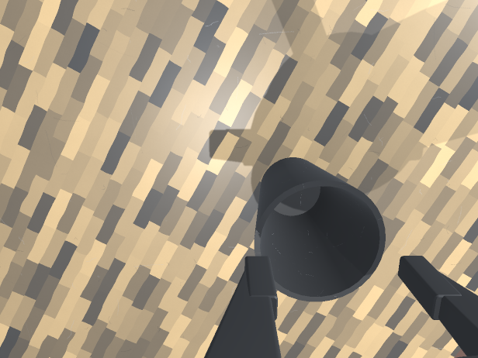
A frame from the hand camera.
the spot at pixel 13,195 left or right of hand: Left.
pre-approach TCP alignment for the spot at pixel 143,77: Left: 10.0 centimetres, up: 6.8 centimetres.
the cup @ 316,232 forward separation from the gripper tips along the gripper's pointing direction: 10.2 centimetres.
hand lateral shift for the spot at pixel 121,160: Left: 11.9 centimetres.
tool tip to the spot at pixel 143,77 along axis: 13.8 centimetres.
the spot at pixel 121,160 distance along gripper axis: 13.7 centimetres.
